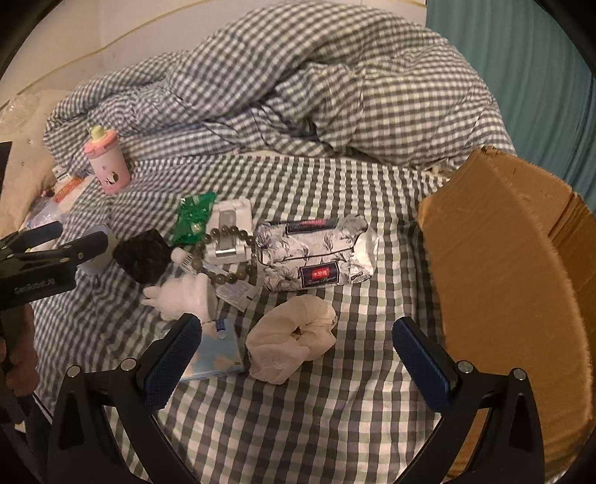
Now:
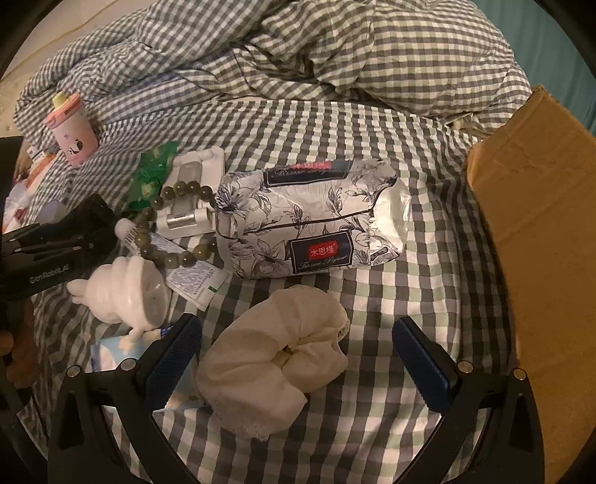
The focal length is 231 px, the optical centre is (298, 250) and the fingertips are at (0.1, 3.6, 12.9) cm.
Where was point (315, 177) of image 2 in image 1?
[316, 228]
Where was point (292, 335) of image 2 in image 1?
[302, 321]
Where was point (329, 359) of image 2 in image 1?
[324, 336]
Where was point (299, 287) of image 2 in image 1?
[306, 295]
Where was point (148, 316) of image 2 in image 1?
[209, 312]
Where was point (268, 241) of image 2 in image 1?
[288, 267]
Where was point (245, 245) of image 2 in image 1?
[273, 269]
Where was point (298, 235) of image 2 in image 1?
[305, 264]
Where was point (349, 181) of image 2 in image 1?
[337, 230]
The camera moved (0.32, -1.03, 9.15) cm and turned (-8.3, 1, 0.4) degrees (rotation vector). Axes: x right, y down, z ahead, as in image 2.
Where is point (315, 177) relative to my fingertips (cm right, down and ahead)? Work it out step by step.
Match in image 1: (316, 228)
Lens distortion: too large to triangulate
Depth by eye ≈ 13.8 cm
Right of the camera ≈ 1.1 cm
Down from the camera ≈ -4.5 cm
Offset = (right, down, depth) - fingertips = (1.1, -4.5, 13.8) - (0.1, 3.6, 12.9) = (1.0, -8.1, 0.9) cm
Between the fingers? no
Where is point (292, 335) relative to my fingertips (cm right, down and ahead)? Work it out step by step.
Match in image 1: (302, 321)
Lens distortion: small
With the camera's turn undone = (302, 321) rotated by (8.3, -1, -0.4) degrees = (298, 286)
Disparity in y = 286 - 335 = -49 px
Pixels from centre = 286 - 250 = 36 px
Depth = (focal length × move down - pixels from centre × move ahead) / disparity = (231 × (-1.03) - 36 × 9.15) / (-49) = (-237.93 - 329.4) / (-49) = -567.33 / (-49) = 11.6 cm
Right of the camera ≈ -0.3 cm
Down from the camera ≈ 4.5 cm
Offset = (right, down, depth) - fingertips = (-0.3, 4.5, 11.6) - (0.1, 3.6, 12.9) = (-0.4, 0.9, -1.3) cm
Between the fingers? yes
